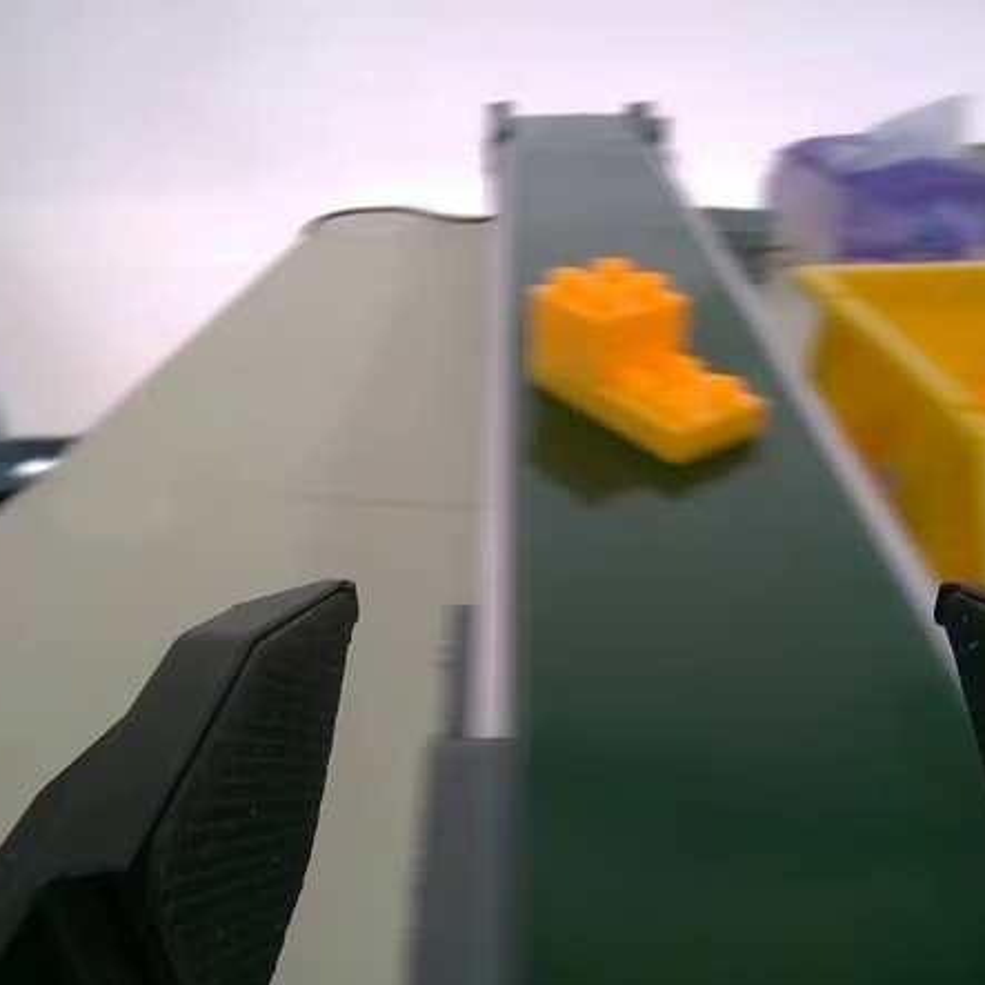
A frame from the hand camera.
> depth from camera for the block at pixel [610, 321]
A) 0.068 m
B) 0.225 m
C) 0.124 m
B) 0.225 m
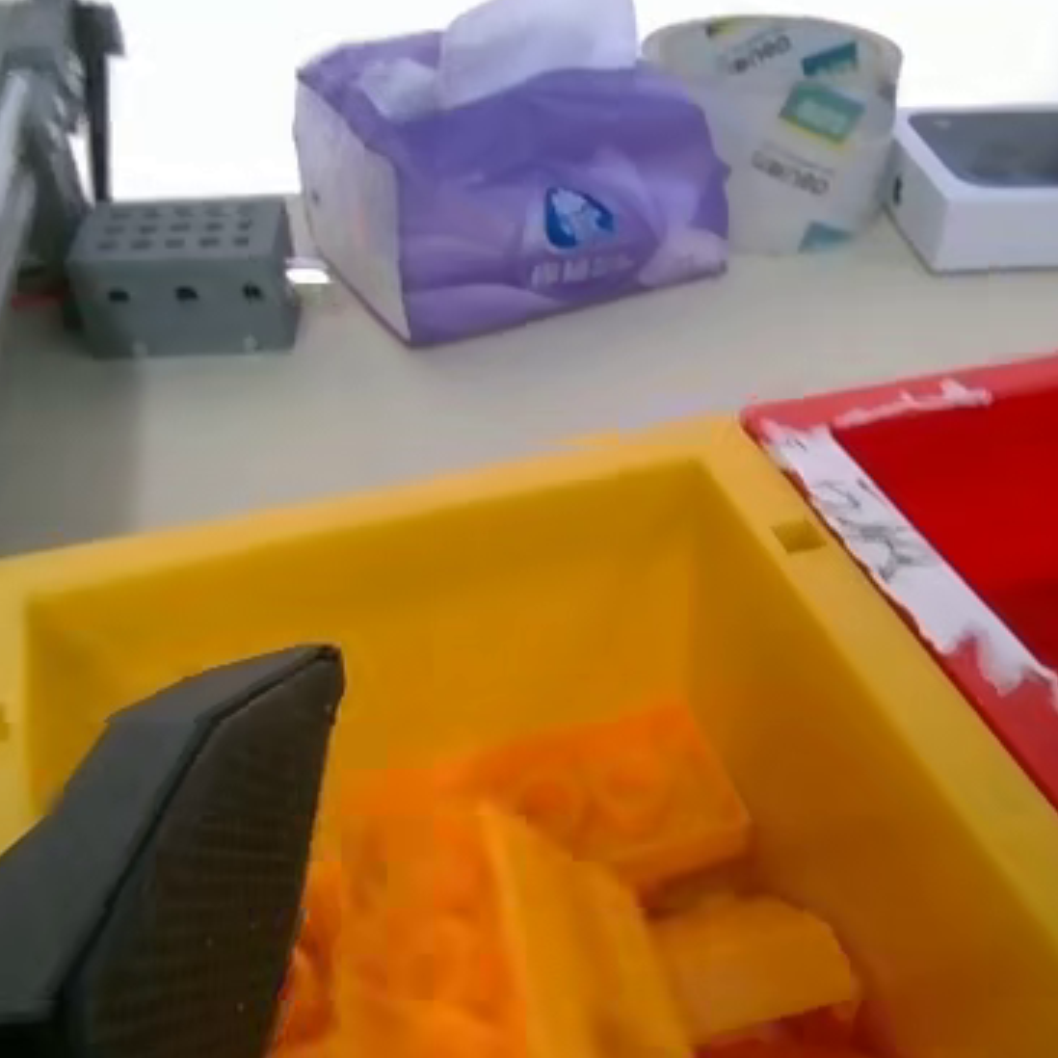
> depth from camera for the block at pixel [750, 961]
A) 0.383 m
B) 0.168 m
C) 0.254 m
B) 0.168 m
